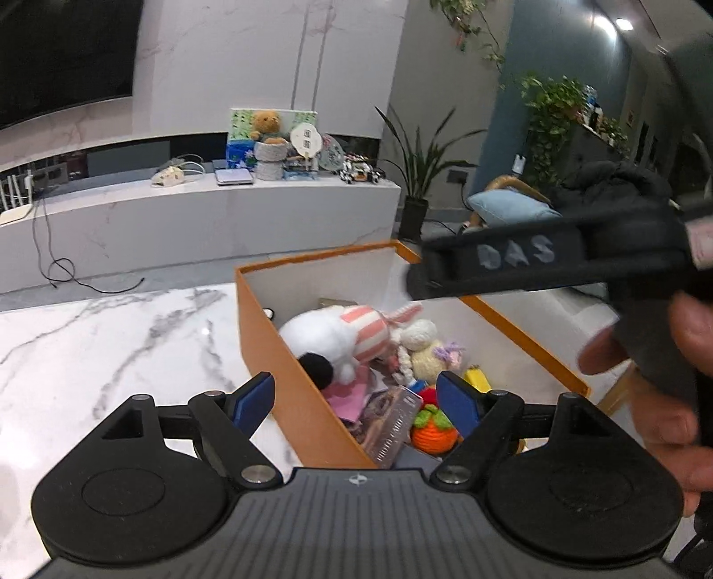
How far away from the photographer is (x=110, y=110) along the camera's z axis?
2.874 ft

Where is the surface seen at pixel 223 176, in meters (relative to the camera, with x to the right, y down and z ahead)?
(-0.544, -0.492, 1.191)

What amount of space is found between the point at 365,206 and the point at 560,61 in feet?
6.107

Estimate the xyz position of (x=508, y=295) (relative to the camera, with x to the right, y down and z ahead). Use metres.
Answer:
(0.349, -0.009, 0.725)

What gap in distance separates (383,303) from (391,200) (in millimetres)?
1120

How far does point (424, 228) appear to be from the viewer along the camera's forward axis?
6.142 ft

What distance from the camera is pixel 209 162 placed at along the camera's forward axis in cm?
129.7

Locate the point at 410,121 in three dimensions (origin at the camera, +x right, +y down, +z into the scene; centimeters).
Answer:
(26.0, -90.0, 150.3)

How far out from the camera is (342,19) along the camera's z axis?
107.9cm

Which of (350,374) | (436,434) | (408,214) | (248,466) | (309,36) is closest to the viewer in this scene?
(248,466)

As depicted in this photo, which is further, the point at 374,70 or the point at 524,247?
the point at 374,70

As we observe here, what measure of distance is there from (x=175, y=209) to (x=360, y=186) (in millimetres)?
762

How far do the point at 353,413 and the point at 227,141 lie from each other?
1.322 m

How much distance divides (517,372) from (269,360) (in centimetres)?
23.9

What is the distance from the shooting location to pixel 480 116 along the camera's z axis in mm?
1654

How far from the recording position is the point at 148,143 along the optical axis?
108.4 centimetres

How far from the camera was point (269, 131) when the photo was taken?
119.6 cm

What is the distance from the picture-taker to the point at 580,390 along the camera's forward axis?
0.249 m

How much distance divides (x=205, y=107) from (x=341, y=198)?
0.714 meters

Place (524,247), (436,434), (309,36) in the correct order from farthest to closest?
(309,36) → (436,434) → (524,247)

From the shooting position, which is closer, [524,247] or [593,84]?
[524,247]

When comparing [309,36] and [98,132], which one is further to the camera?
[309,36]

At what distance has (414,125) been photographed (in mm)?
1513
